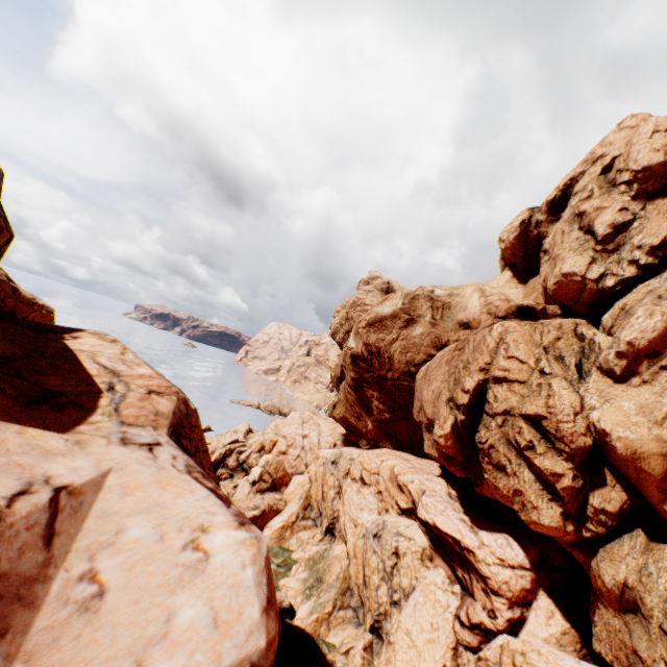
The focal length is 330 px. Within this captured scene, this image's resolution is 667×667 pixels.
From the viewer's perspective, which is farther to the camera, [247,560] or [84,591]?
[247,560]

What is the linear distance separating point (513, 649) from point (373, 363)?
19.0 metres

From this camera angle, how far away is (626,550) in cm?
1108

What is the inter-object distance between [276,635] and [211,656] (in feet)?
5.93

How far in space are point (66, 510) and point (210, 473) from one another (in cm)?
712

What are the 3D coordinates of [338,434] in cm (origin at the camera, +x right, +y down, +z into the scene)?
(55, 1172, 3888)

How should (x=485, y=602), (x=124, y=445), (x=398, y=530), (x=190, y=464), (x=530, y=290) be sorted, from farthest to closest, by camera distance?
(x=530, y=290), (x=398, y=530), (x=485, y=602), (x=190, y=464), (x=124, y=445)

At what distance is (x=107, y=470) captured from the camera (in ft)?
28.4

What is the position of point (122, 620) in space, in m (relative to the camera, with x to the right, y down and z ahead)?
(-3.98, 5.41, 6.29)

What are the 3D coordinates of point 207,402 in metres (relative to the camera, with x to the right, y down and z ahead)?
(-28.29, 15.61, 75.12)

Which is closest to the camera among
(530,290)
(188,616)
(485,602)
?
(188,616)

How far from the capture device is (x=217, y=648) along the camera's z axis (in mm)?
6594

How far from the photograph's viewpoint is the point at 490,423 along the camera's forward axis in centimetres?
1501

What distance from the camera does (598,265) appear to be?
15.5 metres

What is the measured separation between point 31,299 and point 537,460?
97.5ft

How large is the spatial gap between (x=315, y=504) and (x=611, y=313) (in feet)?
93.5

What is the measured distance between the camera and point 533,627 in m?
14.5

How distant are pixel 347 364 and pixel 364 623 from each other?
18.2m

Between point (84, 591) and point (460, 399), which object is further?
point (460, 399)

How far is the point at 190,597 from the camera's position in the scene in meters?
7.08

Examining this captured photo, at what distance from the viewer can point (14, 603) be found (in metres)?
5.56

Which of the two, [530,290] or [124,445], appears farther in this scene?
[530,290]

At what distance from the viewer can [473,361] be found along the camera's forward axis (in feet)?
52.8
